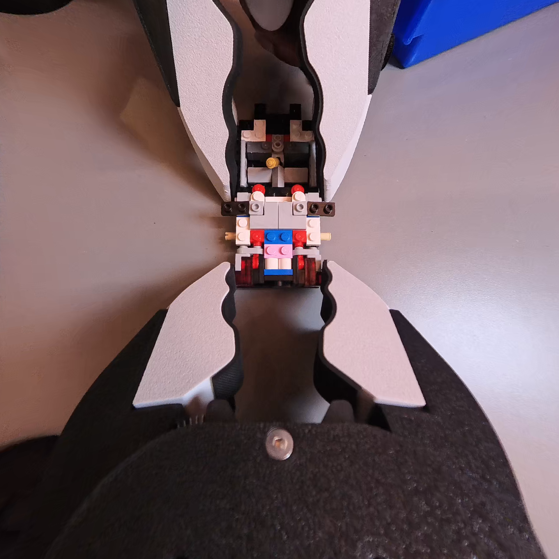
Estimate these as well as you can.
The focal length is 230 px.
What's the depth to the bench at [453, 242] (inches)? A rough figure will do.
6
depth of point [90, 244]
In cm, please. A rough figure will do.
15
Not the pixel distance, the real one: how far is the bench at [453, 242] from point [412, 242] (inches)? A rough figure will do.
1
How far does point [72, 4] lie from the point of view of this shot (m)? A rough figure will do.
0.18
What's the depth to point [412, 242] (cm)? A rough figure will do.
16
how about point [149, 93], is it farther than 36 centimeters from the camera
nope
